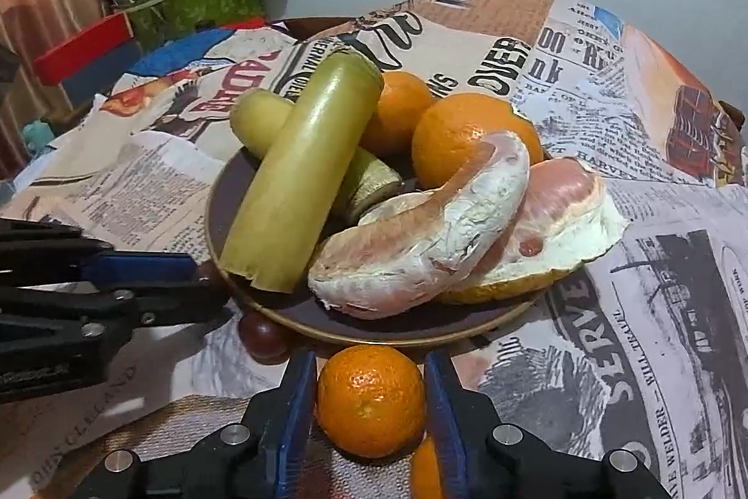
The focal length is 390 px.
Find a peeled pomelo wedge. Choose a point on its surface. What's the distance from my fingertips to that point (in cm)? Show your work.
Where the fingertips would meet: pixel (369, 375), depth ~ 12.9 cm
Peeled pomelo wedge: pixel (390, 265), depth ~ 13.2 cm
Forward = object depth - fingertip depth = 13.2 - 12.9 = 0.3 cm
Right of the fingertips ~ 0.7 cm
Down from the fingertips ~ -3.7 cm
Distance = sqrt(forward**2 + right**2 + down**2) = sqrt(0.3**2 + 0.7**2 + (-3.7)**2) = 3.8 cm
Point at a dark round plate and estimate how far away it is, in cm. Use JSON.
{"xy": [428, 325], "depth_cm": 14.5}
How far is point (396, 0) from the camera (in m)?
1.24
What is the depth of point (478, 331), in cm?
14.1
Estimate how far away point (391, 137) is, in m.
0.20
